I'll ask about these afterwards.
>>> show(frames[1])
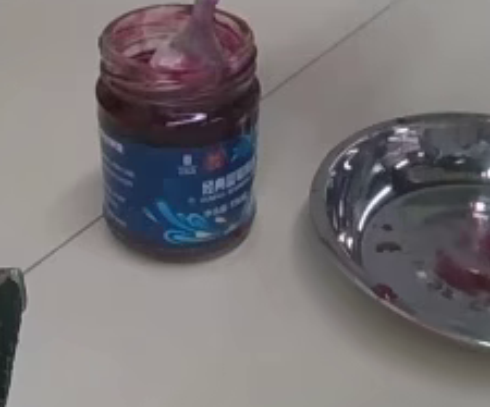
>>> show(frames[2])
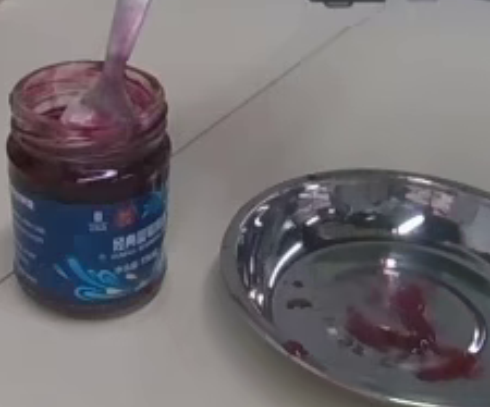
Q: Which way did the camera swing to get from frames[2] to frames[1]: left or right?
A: Left
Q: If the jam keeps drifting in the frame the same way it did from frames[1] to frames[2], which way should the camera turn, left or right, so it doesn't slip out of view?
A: Left
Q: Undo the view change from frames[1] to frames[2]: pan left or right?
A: Left
